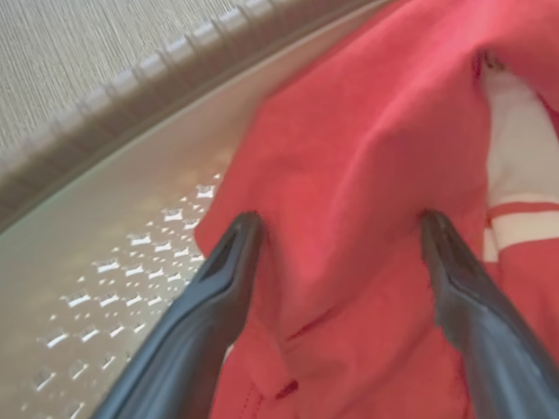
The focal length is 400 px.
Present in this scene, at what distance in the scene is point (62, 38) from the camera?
0.29m

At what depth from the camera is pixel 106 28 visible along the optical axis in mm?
292

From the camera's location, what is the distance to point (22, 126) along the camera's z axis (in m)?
0.29

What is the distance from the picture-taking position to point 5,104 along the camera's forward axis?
29.2cm

